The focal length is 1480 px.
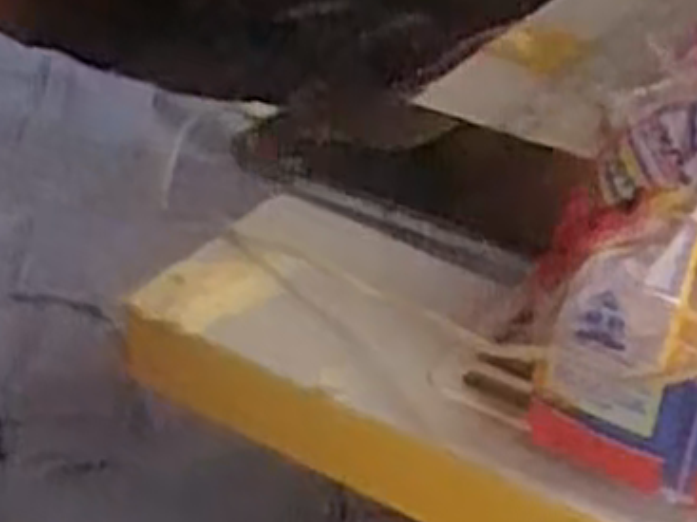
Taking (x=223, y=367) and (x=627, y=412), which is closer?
(x=627, y=412)

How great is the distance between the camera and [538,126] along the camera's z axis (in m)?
0.64

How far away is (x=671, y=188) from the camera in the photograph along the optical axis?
1.532 ft

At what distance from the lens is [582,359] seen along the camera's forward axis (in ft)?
1.51

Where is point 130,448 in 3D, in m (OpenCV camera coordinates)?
(-0.119, 0.102, 0.819)

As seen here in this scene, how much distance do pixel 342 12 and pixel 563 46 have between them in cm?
33.6

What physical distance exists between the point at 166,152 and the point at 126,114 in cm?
4.3

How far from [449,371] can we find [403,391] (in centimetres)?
1.7

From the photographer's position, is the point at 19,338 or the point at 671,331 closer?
the point at 671,331

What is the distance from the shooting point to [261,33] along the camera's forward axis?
1075mm

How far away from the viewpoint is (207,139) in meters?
0.97

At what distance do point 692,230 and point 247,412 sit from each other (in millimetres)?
177

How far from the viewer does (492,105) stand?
671 millimetres

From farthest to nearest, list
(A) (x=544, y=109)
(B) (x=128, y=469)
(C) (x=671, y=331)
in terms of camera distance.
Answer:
(B) (x=128, y=469) > (A) (x=544, y=109) > (C) (x=671, y=331)

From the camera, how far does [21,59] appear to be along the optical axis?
3.235ft

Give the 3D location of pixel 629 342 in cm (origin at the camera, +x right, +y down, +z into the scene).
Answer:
(8.6, 2.5, 45.0)

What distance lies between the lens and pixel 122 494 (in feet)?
2.69

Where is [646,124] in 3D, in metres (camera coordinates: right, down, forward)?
(0.097, -0.044, 0.477)

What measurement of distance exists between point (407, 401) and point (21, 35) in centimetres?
58.5

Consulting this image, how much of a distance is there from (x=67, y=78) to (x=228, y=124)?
0.12 meters

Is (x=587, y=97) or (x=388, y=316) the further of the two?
(x=587, y=97)

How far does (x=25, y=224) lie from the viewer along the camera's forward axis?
0.90 meters

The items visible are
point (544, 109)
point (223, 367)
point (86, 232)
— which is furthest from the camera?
point (86, 232)
